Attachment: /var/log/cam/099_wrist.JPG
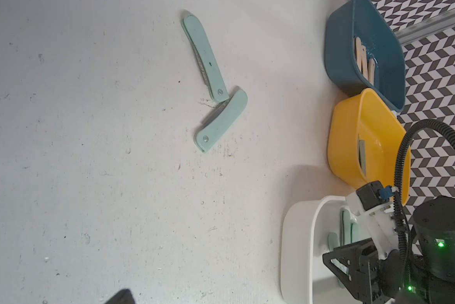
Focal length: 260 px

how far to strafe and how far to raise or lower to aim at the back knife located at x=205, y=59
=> Move 58 mm left and 37 mm up.
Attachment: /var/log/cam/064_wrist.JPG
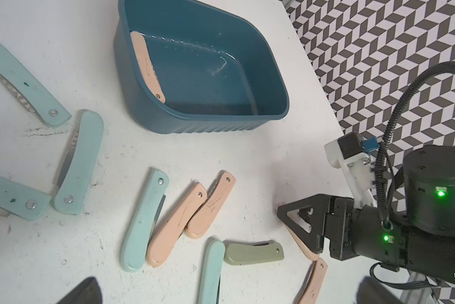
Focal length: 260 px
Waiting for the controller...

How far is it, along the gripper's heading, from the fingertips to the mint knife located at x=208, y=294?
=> Around 113 mm to go.
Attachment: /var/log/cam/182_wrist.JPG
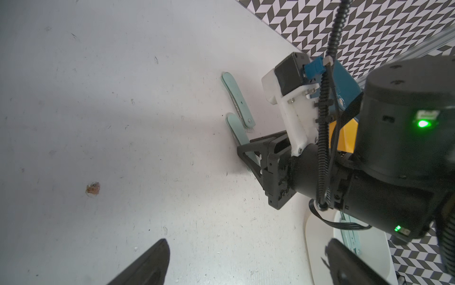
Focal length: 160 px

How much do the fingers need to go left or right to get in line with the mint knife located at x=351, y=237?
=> Just about 277 mm right.
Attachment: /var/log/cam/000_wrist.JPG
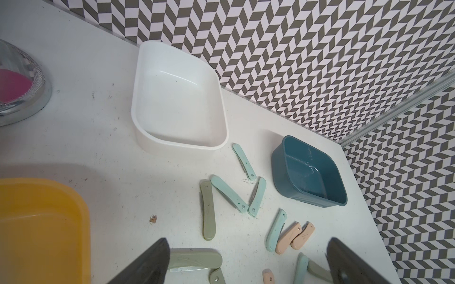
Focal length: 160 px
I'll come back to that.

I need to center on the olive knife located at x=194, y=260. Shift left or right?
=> The answer is left.
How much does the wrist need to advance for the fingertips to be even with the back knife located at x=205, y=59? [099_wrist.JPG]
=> The back knife located at x=205, y=59 is 266 mm ahead.
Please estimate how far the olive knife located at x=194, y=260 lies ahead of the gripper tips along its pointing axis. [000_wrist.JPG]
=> About 87 mm, forward only.
